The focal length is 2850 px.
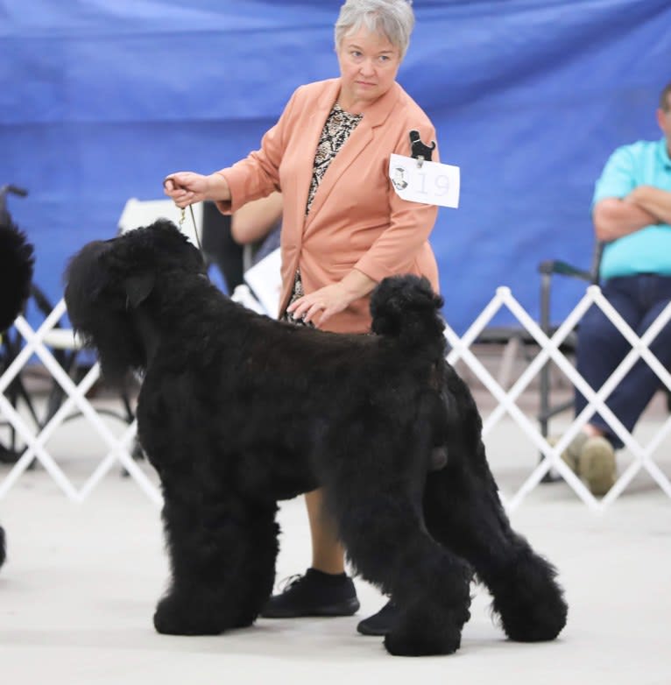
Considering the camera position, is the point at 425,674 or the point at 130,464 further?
the point at 130,464

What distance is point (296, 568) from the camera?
8469mm

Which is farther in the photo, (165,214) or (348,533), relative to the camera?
(165,214)

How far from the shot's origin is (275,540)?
6863mm

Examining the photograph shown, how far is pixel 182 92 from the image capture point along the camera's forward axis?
14422 millimetres

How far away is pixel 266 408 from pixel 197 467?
0.26m

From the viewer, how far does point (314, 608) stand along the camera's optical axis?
7.32m

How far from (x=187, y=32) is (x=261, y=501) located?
7.86 meters

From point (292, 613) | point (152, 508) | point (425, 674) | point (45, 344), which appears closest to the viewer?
point (425, 674)

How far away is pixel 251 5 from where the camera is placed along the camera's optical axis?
14.1 meters

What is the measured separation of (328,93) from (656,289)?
439 centimetres

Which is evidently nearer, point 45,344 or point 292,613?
point 292,613

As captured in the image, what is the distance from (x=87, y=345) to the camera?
6.75 meters

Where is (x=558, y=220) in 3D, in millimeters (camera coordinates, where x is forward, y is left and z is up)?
(14109, -1105, 606)

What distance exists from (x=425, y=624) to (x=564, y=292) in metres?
8.33

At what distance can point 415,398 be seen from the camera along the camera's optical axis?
6.11 metres

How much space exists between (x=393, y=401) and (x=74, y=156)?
9068 mm

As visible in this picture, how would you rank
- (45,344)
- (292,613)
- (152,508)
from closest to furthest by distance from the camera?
(292,613), (152,508), (45,344)

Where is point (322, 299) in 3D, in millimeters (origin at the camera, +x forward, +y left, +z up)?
(6801, 30, 104)

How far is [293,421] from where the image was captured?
623 centimetres

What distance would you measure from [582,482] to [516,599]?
4889mm

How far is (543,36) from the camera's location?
13492mm

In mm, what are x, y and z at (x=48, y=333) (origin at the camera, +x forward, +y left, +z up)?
(12187, 1229, 39)
